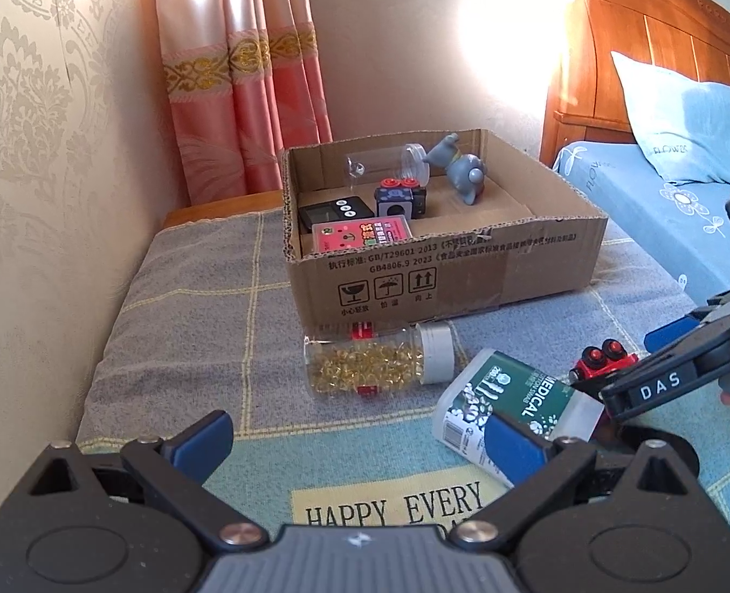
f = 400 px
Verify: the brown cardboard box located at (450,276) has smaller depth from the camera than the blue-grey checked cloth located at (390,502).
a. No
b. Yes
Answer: a
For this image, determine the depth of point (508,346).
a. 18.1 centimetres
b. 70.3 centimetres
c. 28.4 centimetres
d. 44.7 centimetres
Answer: c
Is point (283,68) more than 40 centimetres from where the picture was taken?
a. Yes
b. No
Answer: a
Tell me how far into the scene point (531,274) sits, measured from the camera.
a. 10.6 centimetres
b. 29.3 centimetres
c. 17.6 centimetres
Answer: b
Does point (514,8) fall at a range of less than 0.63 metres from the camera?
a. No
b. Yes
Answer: a
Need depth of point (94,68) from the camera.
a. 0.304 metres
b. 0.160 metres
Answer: a
